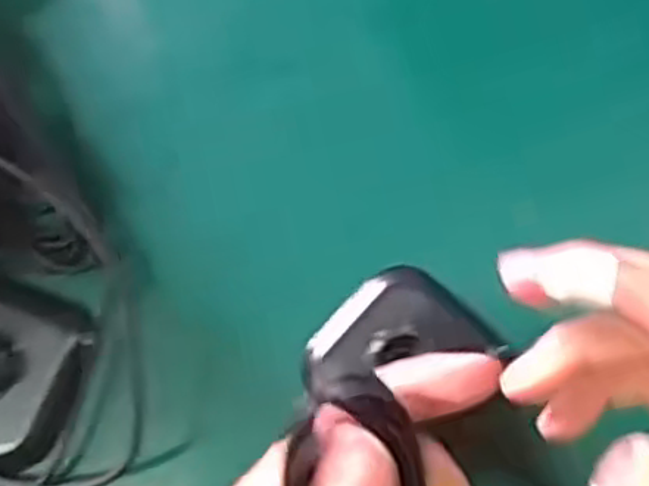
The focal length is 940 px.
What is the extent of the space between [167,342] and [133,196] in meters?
0.054

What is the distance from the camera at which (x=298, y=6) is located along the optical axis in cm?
35.9

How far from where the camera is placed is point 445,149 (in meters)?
0.366

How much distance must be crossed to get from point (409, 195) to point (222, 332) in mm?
87

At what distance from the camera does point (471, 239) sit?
367 mm

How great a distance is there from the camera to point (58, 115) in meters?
0.357

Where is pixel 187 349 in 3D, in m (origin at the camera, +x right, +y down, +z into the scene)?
(-0.048, 0.037, 0.346)

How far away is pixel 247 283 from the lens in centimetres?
35.3

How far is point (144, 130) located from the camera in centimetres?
35.6

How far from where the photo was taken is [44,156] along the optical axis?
0.350 metres

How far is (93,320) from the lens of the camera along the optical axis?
346mm

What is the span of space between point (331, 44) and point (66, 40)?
0.099m

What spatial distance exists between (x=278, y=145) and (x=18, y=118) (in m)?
0.092

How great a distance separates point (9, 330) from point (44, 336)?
0.013 metres

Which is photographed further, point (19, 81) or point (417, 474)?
point (19, 81)

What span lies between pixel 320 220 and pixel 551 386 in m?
0.130

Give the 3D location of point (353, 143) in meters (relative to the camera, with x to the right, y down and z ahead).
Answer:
(0.011, -0.038, 0.362)

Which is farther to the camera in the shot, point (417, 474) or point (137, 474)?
point (137, 474)

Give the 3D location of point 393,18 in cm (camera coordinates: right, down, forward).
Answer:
(2.7, -8.8, 36.0)

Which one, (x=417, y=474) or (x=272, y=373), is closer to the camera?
(x=417, y=474)

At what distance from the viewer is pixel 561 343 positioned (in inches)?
10.17
